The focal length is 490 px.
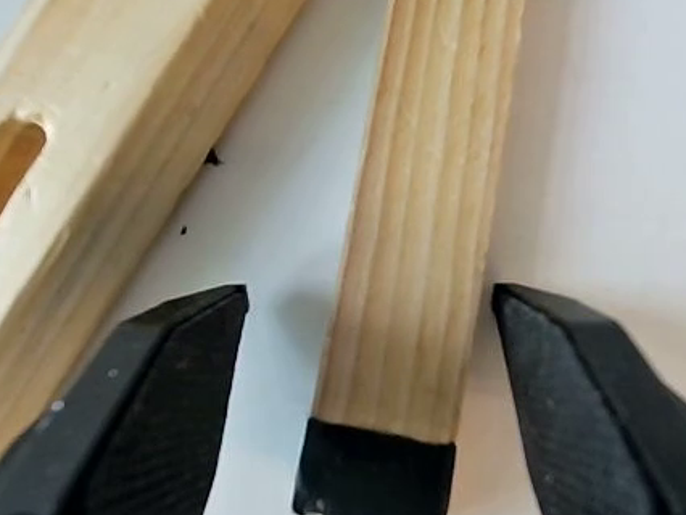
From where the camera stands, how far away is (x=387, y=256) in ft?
0.31

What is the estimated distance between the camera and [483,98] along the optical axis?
9.5 centimetres

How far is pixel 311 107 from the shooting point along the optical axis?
0.374 feet

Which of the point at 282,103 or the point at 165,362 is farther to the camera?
the point at 282,103

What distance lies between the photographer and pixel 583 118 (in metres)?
0.10

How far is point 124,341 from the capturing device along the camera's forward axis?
0.07 meters

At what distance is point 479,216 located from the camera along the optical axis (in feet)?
0.30

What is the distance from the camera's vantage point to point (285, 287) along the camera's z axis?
0.11 m

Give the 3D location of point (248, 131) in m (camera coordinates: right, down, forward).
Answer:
(-0.021, -0.029, 0.115)

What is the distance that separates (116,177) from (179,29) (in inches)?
1.17

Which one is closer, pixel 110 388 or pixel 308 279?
pixel 110 388

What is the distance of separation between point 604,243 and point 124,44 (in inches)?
4.05

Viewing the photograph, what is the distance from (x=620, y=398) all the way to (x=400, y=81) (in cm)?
7.0

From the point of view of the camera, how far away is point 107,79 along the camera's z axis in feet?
0.31

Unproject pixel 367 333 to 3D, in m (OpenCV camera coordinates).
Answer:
(0.005, 0.015, 0.093)

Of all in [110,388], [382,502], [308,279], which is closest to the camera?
[110,388]

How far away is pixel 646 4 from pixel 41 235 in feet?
0.43

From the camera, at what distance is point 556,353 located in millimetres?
70

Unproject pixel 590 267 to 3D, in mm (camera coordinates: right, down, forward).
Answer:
(53, 2, 101)

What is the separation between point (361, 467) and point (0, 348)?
0.223 feet

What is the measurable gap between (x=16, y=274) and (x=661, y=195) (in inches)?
4.97

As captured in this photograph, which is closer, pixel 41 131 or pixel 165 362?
pixel 165 362

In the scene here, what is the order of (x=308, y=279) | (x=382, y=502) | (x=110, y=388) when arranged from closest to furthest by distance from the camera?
(x=110, y=388), (x=382, y=502), (x=308, y=279)
